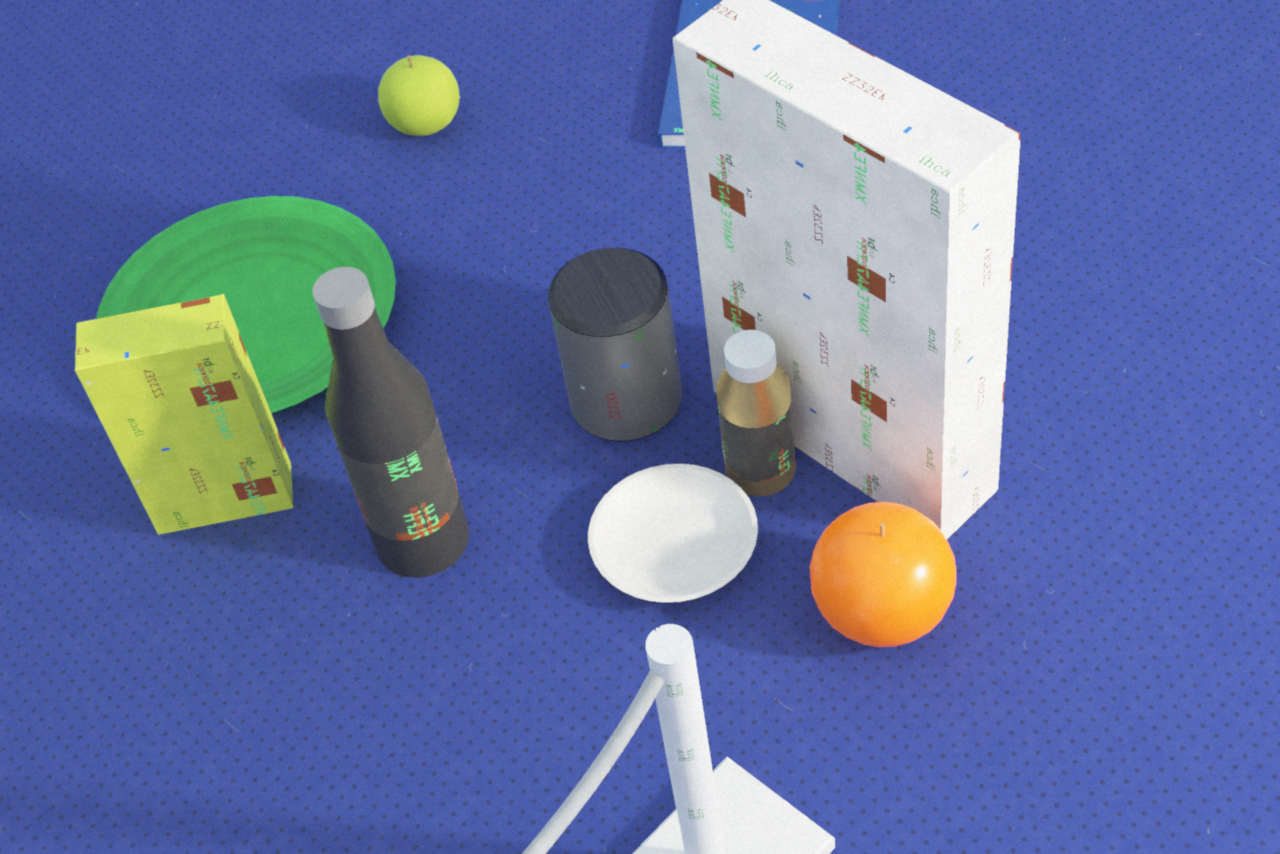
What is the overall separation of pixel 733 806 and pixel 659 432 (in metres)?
0.282

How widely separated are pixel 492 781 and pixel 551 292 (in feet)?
0.980

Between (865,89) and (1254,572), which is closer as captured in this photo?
(865,89)

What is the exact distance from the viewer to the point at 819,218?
3.435 ft

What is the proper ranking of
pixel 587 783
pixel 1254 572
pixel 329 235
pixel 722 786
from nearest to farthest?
pixel 587 783, pixel 722 786, pixel 1254 572, pixel 329 235

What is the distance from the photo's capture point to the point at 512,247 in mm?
1374

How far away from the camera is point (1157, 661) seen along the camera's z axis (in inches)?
43.69

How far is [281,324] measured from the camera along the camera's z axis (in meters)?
1.344

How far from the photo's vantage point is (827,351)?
1130 mm

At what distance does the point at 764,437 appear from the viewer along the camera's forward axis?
3.833 feet

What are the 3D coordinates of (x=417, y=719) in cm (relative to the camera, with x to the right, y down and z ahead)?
(-13.0, 17.1, 113.7)

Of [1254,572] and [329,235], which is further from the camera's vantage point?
[329,235]

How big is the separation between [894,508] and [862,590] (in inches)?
2.20

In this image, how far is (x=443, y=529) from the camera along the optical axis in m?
1.177

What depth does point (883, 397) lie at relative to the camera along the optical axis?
1116 millimetres

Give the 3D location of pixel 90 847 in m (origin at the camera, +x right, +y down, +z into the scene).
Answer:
(-0.313, 0.239, 1.106)

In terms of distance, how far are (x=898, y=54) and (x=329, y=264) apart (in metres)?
0.454
